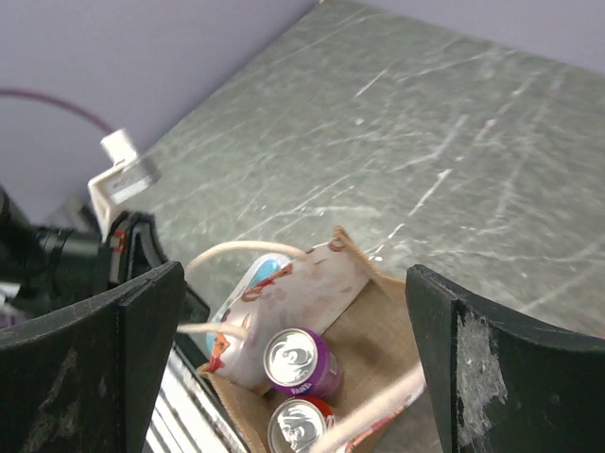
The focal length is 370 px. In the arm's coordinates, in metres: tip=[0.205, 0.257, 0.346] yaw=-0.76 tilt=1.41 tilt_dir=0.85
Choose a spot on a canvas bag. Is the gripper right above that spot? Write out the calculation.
Canvas bag: pixel (371, 337)
Going straight down, the gripper lands at: (382, 378)
Offset right in the picture ≈ -0.009 m
Offset up in the picture ≈ 0.048 m
Picture right, in the arm's axes = (cos(yaw), sin(yaw)) = (cos(-0.76), sin(-0.76)) = (0.725, -0.689)
Picture up, in the arm's axes = (-sin(yaw), cos(yaw)) = (0.689, 0.725)
Move = offset right × picture right + offset up × picture up = -0.009 × (0.725, -0.689) + 0.048 × (0.689, 0.725) = (0.027, 0.041) m
Goal = tip + move = (0.205, 0.257) + (0.027, 0.041) = (0.232, 0.298) m
Length of the move = √(0.027² + 0.041²) = 0.049 m
Lined up (within 0.02 m)? 0.049 ≥ 0.02, so no
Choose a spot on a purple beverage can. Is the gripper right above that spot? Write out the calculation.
Purple beverage can: pixel (301, 367)
Going straight down, the gripper lands at: (382, 378)
Offset right in the picture ≈ -0.066 m
Offset up in the picture ≈ -0.002 m
Picture right, in the arm's axes = (cos(yaw), sin(yaw)) = (cos(-0.76), sin(-0.76)) = (0.725, -0.689)
Picture up, in the arm's axes = (-sin(yaw), cos(yaw)) = (0.689, 0.725)
Move = offset right × picture right + offset up × picture up = -0.066 × (0.725, -0.689) + (-0.002) × (0.689, 0.725) = (-0.049, 0.044) m
Goal = tip + move = (0.205, 0.257) + (-0.049, 0.044) = (0.156, 0.301) m
Length of the move = √((-0.049)² + 0.044²) = 0.066 m
Lined up (within 0.02 m)? 0.066 ≥ 0.02, so no
